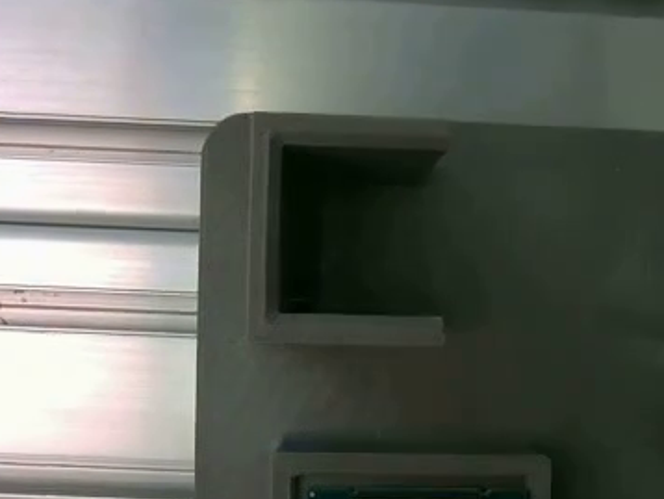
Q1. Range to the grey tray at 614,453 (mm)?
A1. Roughly 161 mm

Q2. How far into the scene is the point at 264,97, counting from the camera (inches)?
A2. Roughly 7 in

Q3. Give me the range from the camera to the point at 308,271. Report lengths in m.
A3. Roughly 0.16 m

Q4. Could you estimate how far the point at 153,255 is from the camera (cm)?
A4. Roughly 17 cm

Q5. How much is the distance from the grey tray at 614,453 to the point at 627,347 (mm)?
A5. Roughly 24 mm

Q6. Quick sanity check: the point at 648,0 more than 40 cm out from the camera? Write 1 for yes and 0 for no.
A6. 0

